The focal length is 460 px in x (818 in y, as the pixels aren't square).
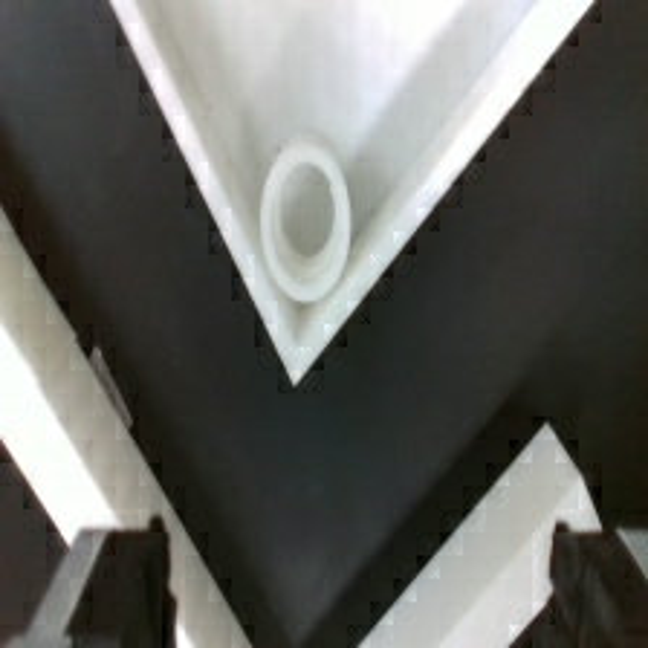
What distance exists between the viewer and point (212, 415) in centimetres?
20.3

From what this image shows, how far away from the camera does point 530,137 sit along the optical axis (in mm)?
189

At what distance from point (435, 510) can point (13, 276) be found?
0.614 ft

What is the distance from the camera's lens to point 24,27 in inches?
6.82

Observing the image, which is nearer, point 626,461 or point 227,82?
point 227,82

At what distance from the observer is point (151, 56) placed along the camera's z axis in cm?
15.7

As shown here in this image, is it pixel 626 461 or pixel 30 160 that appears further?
pixel 626 461

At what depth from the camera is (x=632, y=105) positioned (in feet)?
0.621

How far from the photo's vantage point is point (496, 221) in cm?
19.4

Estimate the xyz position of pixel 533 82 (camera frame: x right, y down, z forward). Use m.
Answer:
(0.083, -0.054, 0.186)

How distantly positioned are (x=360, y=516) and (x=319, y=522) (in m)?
0.019

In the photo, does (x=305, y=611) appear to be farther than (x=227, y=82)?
Yes

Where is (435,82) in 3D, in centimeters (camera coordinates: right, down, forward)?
(4.3, -5.4, 18.5)

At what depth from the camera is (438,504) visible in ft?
0.706

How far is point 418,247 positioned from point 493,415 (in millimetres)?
58

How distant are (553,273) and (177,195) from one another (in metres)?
0.160

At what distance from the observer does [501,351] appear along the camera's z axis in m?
0.203
